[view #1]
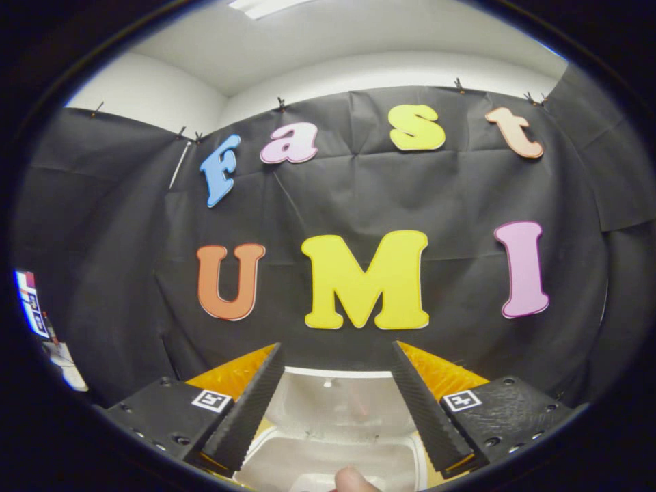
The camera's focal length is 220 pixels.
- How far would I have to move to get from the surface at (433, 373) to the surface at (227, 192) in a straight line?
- The distance is about 0.886 m.
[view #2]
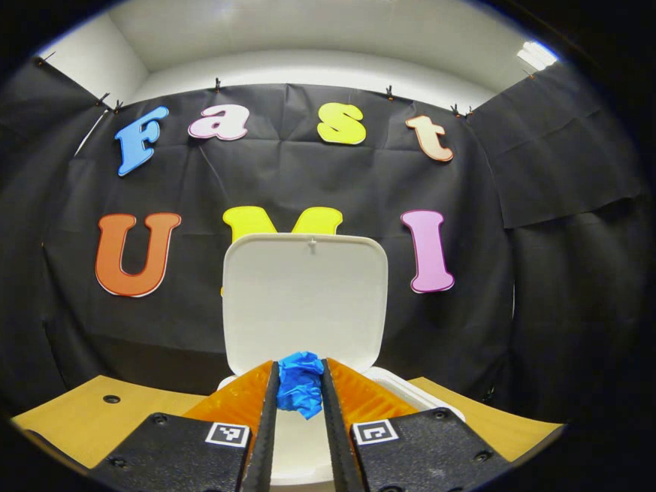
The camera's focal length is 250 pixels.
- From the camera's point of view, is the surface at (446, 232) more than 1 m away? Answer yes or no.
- No.
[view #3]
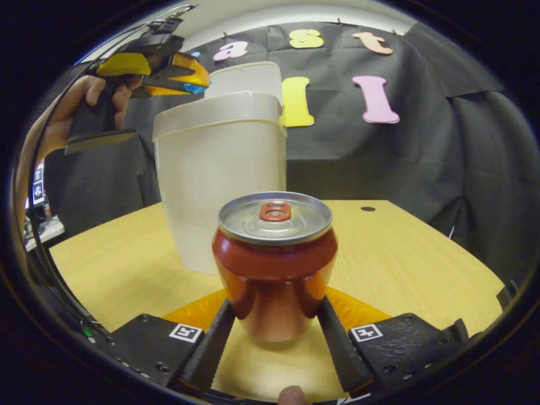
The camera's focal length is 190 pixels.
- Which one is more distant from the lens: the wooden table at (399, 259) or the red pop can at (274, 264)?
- The wooden table.
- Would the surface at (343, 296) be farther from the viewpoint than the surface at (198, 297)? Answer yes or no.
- No.
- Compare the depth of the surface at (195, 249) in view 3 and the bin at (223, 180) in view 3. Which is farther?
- The surface at (195, 249) in view 3 is the farther one.
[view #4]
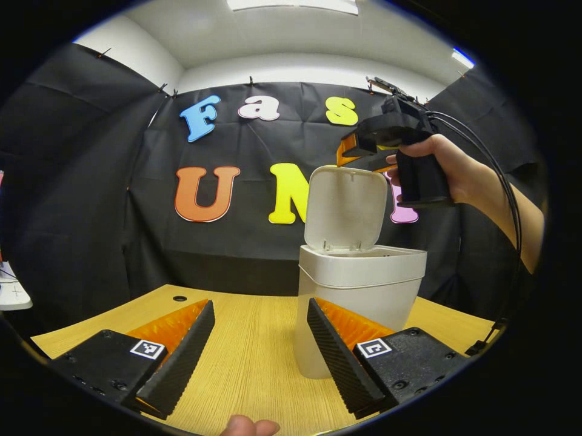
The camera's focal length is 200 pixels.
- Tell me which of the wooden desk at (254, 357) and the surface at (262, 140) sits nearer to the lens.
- The wooden desk at (254, 357) is closer.
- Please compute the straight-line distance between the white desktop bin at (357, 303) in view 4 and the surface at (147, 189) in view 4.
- Estimated: 0.908 m.
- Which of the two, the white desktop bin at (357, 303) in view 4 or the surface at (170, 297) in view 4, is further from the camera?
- The surface at (170, 297) in view 4, it's more distant.
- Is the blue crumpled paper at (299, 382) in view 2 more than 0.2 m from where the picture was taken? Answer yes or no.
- No.
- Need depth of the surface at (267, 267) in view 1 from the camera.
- About 0.664 m.
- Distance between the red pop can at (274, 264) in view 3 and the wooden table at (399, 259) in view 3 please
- It comes to 0.315 m.
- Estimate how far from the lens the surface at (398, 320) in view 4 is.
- I'd say 0.230 m.
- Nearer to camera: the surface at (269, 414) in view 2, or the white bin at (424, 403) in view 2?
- The surface at (269, 414) in view 2 is closest.
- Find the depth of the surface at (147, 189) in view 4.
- Estimated at 0.687 m.
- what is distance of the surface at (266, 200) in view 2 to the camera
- Roughly 0.679 m from the viewpoint.
